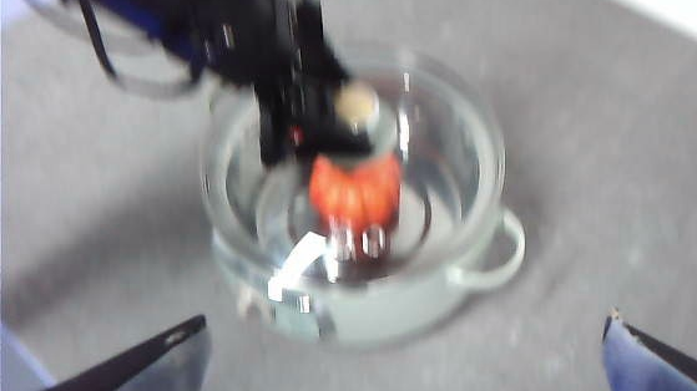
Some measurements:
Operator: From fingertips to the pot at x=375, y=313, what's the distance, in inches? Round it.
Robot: Roughly 11 inches
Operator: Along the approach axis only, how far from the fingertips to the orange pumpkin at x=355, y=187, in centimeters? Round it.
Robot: Roughly 32 centimeters
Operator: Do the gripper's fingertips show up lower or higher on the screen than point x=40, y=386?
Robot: Higher
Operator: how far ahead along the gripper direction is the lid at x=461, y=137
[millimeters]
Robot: Roughly 367 millimeters
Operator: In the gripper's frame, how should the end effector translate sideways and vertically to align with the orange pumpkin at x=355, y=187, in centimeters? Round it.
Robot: 4 centimeters left and 7 centimeters down
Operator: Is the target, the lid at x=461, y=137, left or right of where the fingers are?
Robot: Right
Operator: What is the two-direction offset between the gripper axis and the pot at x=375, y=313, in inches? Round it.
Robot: 1 inch left and 6 inches down
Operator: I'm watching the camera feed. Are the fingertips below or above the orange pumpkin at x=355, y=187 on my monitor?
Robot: Below
